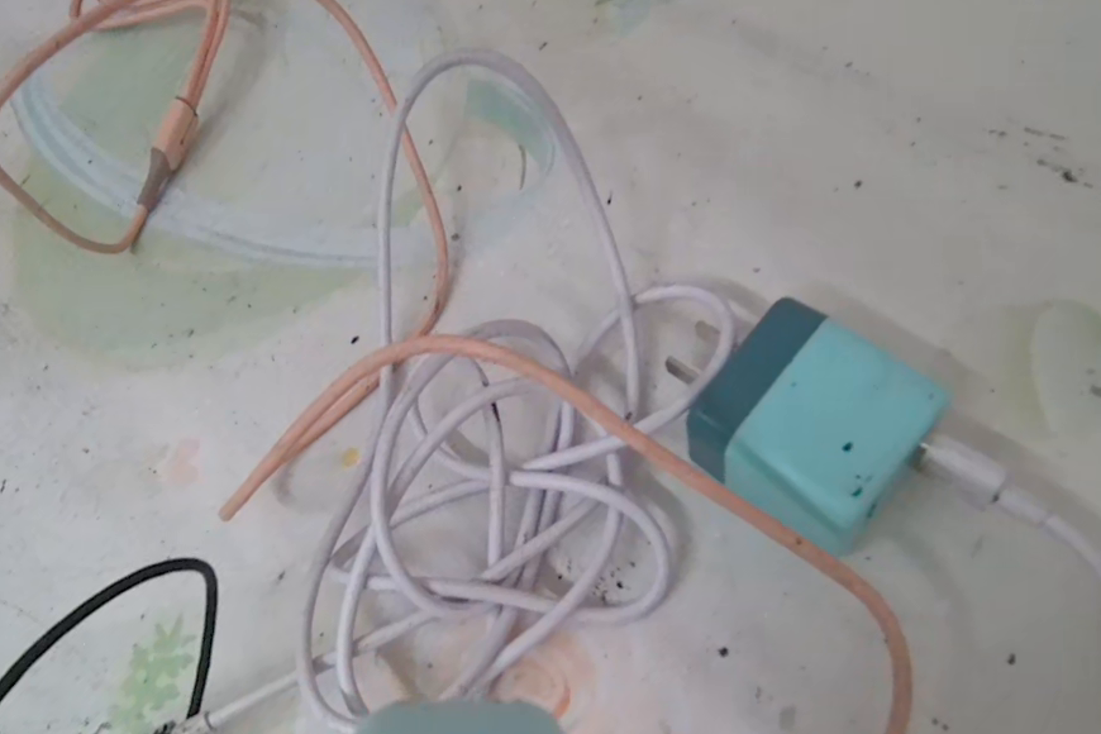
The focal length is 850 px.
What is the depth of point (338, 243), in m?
0.30
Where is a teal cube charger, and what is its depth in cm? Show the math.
Pixel: (813, 416)
Opposite edges: (726, 363), (898, 480)
Size in the image = √((898 - 726)² + (480 - 363)²) = 208 px
Real size ≈ 4.5 cm
Depth = focal length · real size / size in the image = 850 · 4.5 / 208 = 18.4 cm
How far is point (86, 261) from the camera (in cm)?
33.0
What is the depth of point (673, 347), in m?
0.24
